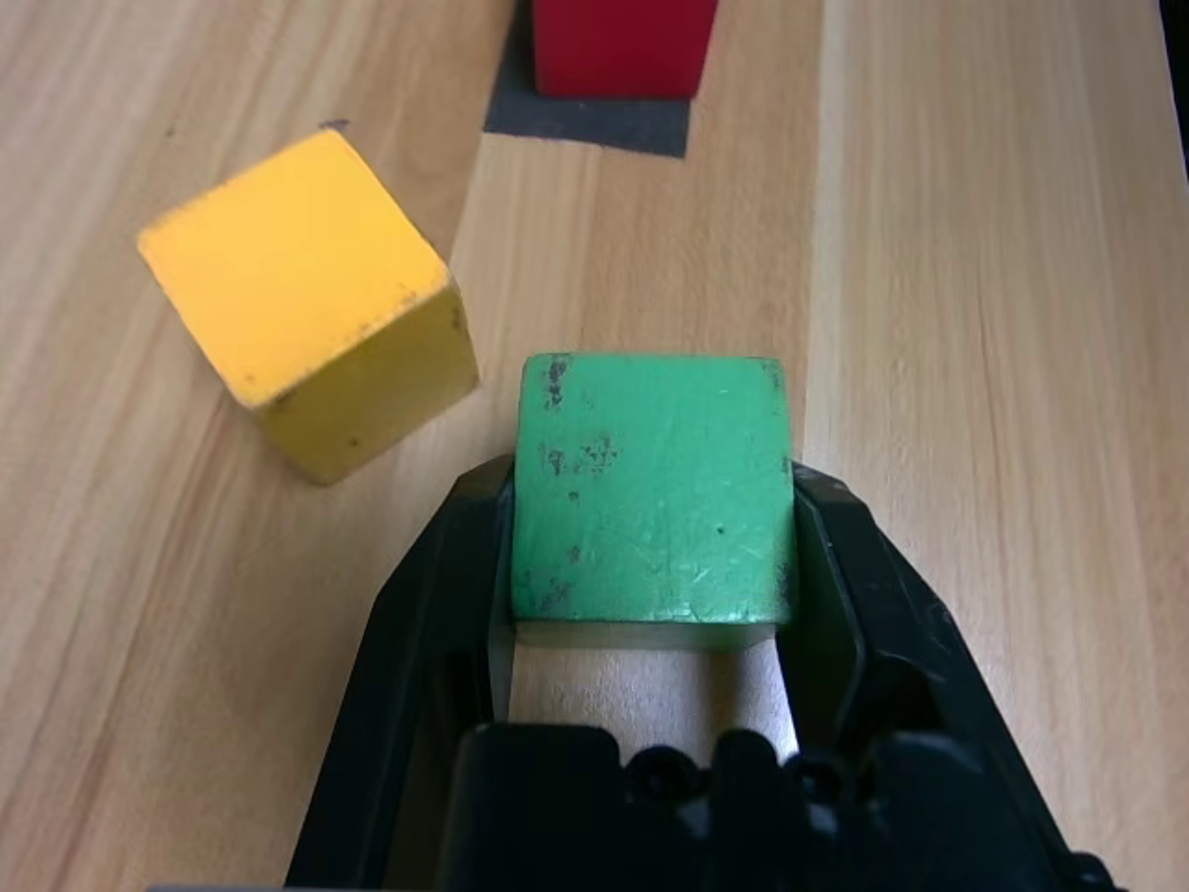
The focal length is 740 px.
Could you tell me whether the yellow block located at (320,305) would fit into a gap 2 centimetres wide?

no

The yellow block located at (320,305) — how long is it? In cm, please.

5.2

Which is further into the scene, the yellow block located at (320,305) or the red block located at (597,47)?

red block

